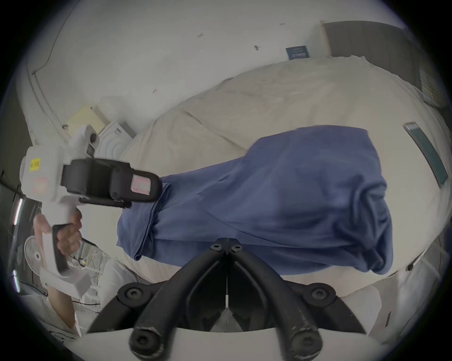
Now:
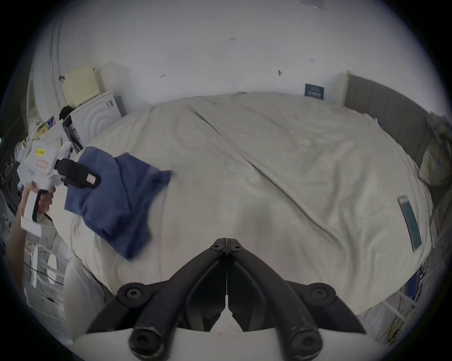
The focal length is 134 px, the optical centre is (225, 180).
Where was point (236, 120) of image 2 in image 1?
[217, 106]
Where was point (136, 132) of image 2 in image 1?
[144, 146]
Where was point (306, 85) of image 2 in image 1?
[287, 49]
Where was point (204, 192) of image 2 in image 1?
[188, 171]
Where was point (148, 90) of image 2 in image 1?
[147, 108]
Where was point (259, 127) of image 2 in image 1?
[236, 104]
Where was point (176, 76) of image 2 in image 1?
[166, 87]
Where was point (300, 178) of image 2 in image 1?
[269, 134]
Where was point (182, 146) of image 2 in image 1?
[175, 144]
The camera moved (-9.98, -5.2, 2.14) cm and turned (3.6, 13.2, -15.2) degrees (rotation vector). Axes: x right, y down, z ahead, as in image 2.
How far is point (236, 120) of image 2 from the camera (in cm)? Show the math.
Match in image 1: (217, 106)
Lens distortion: too large to triangulate
Depth by eye ~ 42.9 cm
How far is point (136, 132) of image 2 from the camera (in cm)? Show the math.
Match in image 1: (144, 146)
Lens distortion: too large to triangulate
Depth by eye ~ 49.3 cm
